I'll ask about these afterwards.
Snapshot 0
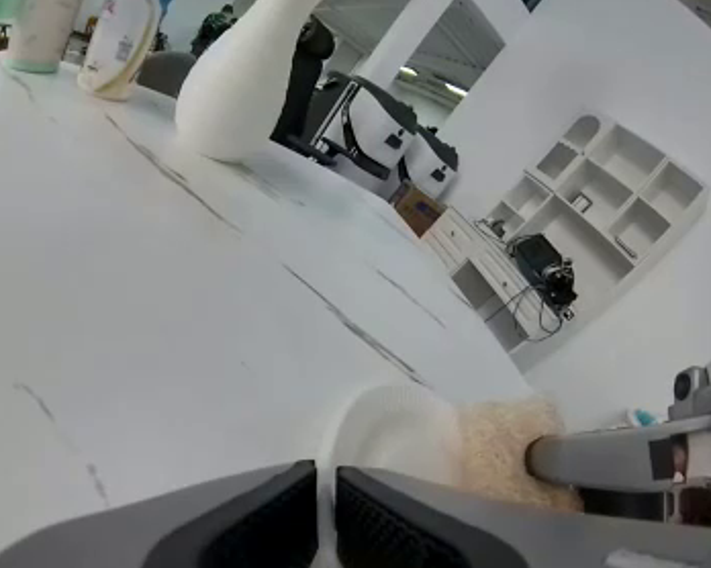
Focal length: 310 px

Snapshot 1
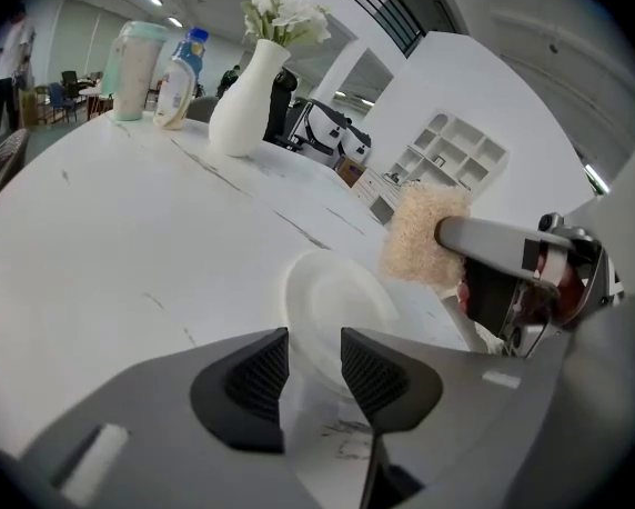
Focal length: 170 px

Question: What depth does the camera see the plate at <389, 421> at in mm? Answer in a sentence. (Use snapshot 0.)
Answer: The camera's distance to the plate at <389, 421> comes out to 154 millimeters.

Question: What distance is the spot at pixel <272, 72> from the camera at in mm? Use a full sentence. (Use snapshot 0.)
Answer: The distance between the lens and the spot at pixel <272, 72> is 255 millimeters.

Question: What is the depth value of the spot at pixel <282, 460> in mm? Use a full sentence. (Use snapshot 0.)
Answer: The image puts the spot at pixel <282, 460> at a depth of 107 millimeters.

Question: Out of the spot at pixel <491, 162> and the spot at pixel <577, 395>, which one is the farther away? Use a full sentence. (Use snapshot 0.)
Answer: When the spot at pixel <491, 162> and the spot at pixel <577, 395> are compared by camera distance, the farther is the spot at pixel <491, 162>.

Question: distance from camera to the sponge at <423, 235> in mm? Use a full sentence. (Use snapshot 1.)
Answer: From where the picture was taken, the sponge at <423, 235> is about 121 millimeters away.

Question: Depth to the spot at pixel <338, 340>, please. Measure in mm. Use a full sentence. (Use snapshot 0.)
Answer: The image puts the spot at pixel <338, 340> at a depth of 189 millimeters.

